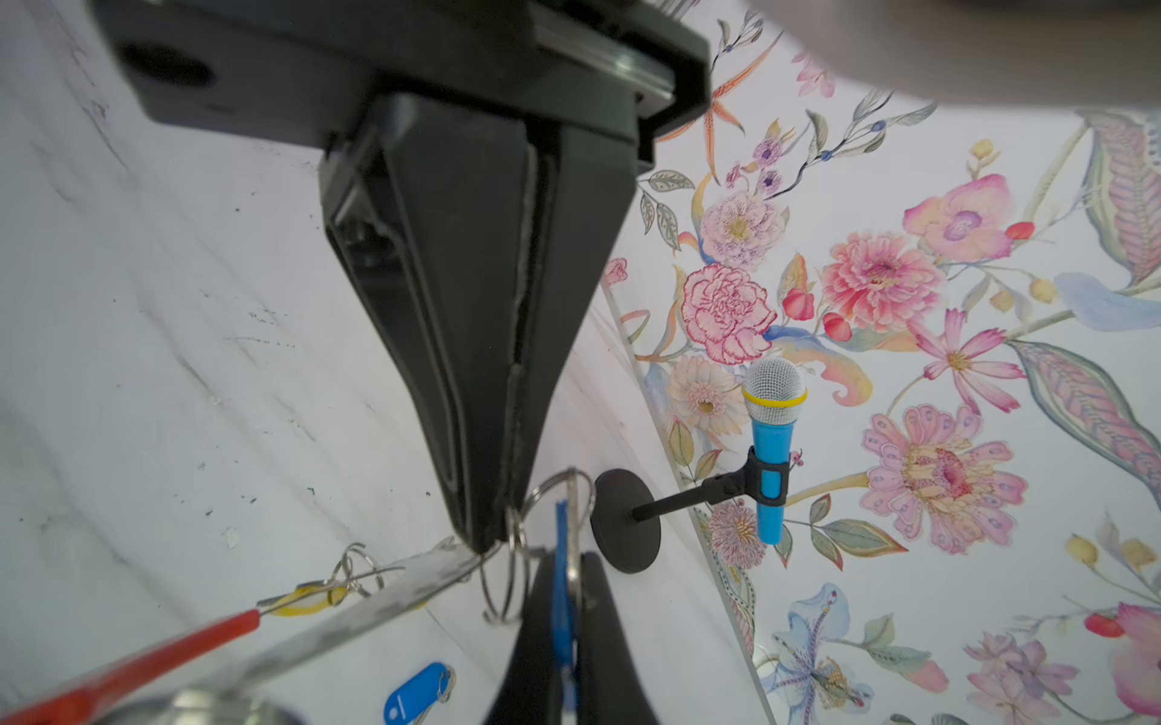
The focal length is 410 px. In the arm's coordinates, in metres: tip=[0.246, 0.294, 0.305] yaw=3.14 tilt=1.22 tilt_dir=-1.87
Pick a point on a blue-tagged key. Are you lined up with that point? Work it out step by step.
Blue-tagged key: at (425, 690)
Spot straight below the gripper: (286, 640)
Gap right in the image ~ 0.103 m
Gap up in the image ~ -0.027 m
Image right, in the arm's axes = (cos(yaw), sin(yaw)) = (cos(3.14), sin(3.14)) = (-1.000, 0.002)
Image up, in the arm's axes = (-sin(yaw), cos(yaw)) = (-0.002, -1.000)
Move = gap right * image right + gap up * image up = 0.103 * (-1.000, 0.002) + (-0.027) * (-0.002, -1.000) = (-0.103, 0.027) m
New position = tip + move = (0.246, 0.294) + (-0.103, 0.027) = (0.143, 0.321) m
Length of the move = sqrt((-0.103)**2 + 0.027**2) = 0.106 m
Lined up (within 0.02 m)? 0.106 >= 0.02, so no
